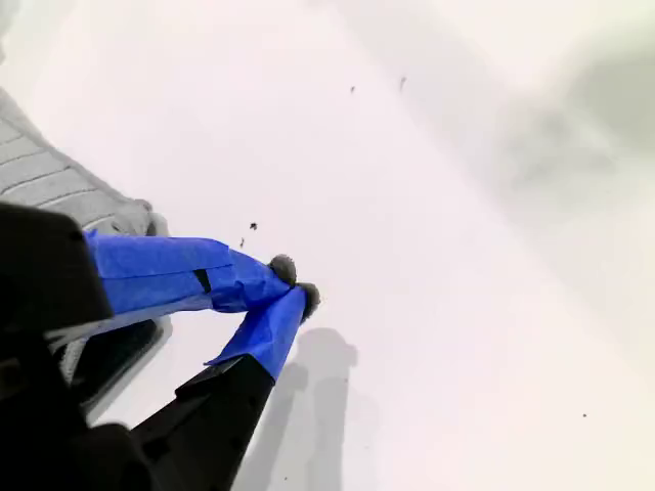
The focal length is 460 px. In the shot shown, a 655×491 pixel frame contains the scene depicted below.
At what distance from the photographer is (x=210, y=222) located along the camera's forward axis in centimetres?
20.1

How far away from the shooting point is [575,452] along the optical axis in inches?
5.31

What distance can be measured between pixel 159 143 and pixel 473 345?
17.3 cm

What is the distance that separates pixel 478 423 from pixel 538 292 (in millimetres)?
46

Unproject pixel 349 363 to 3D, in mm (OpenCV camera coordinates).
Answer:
(6, 41, 161)

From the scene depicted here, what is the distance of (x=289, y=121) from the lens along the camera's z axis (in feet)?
0.681

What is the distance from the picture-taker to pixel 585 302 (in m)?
0.147

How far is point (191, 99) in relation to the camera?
0.760 feet

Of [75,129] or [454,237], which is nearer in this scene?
[454,237]

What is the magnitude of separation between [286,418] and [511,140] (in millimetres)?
129

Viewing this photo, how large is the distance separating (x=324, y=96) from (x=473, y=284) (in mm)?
106

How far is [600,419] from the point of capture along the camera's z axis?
13.6cm

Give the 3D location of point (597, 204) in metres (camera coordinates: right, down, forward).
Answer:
(0.089, -0.014, 0.155)

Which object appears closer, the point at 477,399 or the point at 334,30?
the point at 477,399

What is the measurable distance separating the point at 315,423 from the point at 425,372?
0.041m

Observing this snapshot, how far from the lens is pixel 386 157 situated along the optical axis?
0.185 meters

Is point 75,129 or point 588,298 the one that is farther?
point 75,129

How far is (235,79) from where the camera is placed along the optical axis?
8.92 inches

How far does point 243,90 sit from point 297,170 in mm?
57

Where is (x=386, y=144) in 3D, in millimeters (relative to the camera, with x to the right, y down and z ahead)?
(22, -40, 186)

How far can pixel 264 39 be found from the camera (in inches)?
9.11
